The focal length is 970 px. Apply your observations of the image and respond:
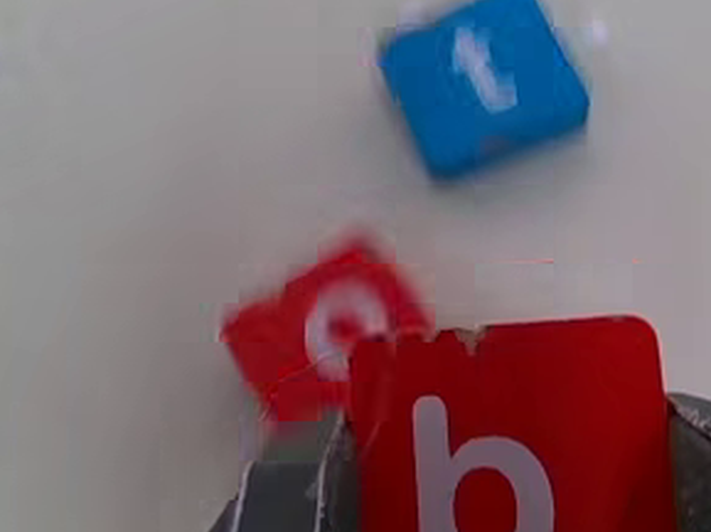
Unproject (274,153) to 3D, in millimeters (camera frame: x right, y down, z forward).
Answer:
(-15, -21, 187)

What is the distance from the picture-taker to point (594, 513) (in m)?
0.095

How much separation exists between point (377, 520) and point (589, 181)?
9.4 cm

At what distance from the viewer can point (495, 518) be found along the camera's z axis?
0.316ft

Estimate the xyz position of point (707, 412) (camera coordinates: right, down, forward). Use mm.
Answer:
(34, 14, 93)

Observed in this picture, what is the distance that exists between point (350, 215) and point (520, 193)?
31 millimetres

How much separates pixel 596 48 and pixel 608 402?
0.103 meters

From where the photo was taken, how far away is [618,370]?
0.324ft

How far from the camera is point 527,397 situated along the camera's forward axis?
9.9 centimetres

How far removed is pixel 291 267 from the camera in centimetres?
17.6

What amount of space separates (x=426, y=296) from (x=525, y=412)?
0.233ft

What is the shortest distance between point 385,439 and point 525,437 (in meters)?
0.015

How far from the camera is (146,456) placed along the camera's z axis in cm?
16.4

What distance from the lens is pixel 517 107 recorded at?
176mm

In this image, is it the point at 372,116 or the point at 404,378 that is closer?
the point at 404,378

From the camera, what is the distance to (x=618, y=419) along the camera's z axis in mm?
97

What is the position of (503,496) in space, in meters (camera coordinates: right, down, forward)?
(0.015, 0.023, 0.097)

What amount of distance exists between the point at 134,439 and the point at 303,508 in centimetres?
9.5

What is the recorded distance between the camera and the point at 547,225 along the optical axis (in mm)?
171
